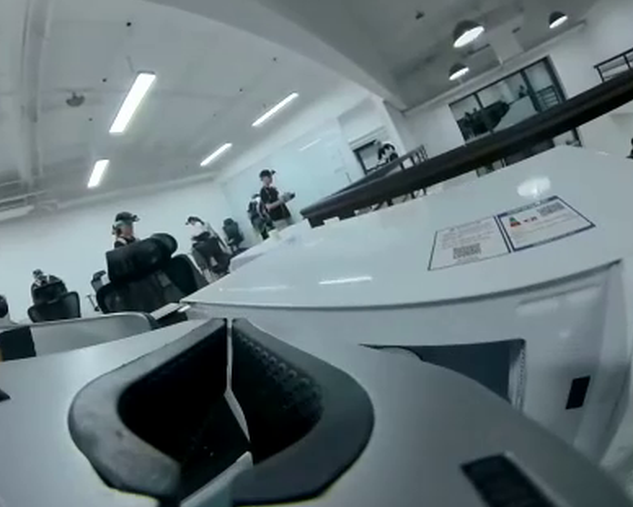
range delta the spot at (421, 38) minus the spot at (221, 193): -1.80 m
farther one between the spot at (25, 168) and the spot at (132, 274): the spot at (25, 168)
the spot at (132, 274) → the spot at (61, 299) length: 1.54 m
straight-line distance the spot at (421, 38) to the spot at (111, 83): 5.17 m
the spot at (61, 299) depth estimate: 1.49 m
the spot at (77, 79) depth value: 1.51 m
